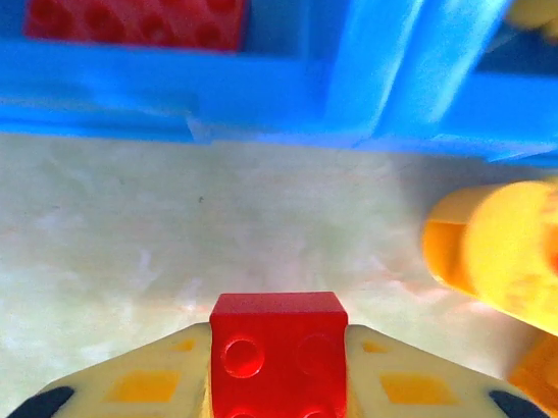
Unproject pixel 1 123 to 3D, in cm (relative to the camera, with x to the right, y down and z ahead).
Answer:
(-7.9, -2.4, 11.1)

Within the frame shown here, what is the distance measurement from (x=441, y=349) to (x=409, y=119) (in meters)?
0.097

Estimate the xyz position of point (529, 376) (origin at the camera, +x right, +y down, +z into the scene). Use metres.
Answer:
(0.083, 0.056, 0.134)

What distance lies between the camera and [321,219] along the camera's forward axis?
0.466 feet

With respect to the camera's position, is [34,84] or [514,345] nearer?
[34,84]

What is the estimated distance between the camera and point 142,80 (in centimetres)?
8.4

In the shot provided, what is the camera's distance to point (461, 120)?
8.6 centimetres

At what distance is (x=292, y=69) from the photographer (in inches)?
3.32

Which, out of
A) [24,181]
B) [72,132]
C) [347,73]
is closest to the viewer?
[347,73]

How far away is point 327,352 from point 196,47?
0.295ft

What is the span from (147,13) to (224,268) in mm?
85

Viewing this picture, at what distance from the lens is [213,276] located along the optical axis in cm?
14.1

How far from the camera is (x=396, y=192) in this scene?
0.469 feet

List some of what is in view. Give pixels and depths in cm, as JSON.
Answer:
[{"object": "blue tray", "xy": [150, 87], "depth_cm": 8.4}, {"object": "red brick", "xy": [279, 367], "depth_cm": 8.5}]

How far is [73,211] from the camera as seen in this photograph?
13.9 centimetres

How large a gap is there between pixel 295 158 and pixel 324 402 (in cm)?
8.1

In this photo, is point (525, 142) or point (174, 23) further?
point (174, 23)

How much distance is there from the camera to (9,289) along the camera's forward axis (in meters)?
0.138
